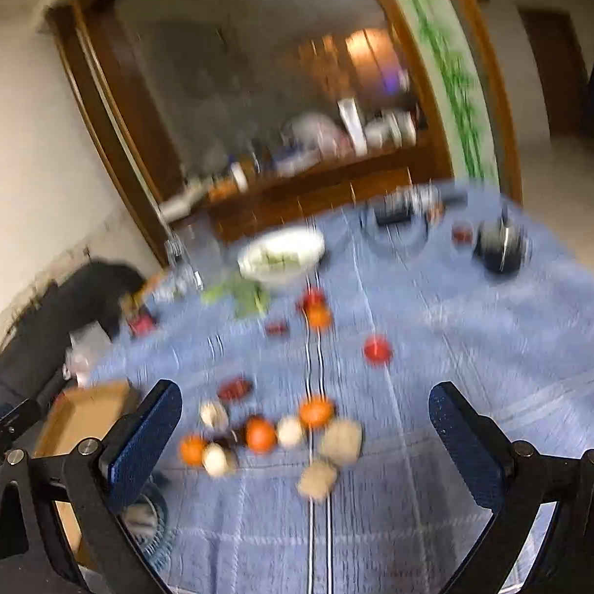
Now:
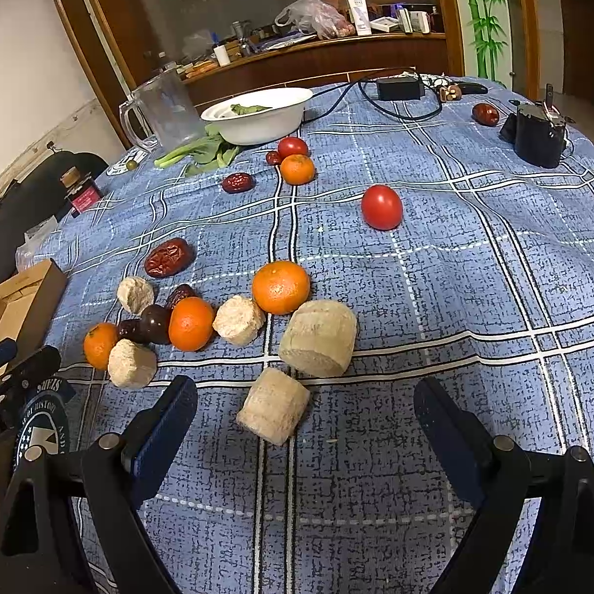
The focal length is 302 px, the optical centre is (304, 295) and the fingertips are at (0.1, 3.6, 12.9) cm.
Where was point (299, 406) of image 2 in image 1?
[331, 477]
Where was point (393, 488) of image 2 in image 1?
[386, 517]
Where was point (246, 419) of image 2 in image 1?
[301, 488]
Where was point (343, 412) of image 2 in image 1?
[356, 478]
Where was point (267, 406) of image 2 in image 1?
[313, 479]
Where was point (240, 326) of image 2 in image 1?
[293, 436]
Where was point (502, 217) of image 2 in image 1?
[461, 338]
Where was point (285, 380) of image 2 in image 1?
[322, 465]
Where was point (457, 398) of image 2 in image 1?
[422, 466]
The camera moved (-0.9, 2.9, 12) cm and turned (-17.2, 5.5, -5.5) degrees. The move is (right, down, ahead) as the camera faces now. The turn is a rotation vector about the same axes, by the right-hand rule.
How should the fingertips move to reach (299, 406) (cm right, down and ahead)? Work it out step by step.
In image 1: (331, 477)
Lens distortion: too large to triangulate
Estimated depth ≈ 13.0 cm
Right of the camera ≈ -0.2 cm
Down from the camera ≈ 5.0 cm
Offset = (right, down, depth) − fingertips = (-0.2, 5.0, 13.0) − (0.1, 3.6, 12.9) = (-0.3, 1.4, 0.1) cm
Between the fingers? maybe
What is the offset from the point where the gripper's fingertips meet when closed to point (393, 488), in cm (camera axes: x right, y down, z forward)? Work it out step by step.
In image 1: (386, 517)
Lens distortion: too large to triangulate
Estimated depth ≈ 11.0 cm
Right of the camera ≈ 4.0 cm
Down from the camera ≈ 8.6 cm
Offset = (right, down, depth) − fingertips = (4.0, 8.6, 11.0) − (0.1, 3.6, 12.9) = (3.9, 5.0, -1.9) cm
Between the fingers? no
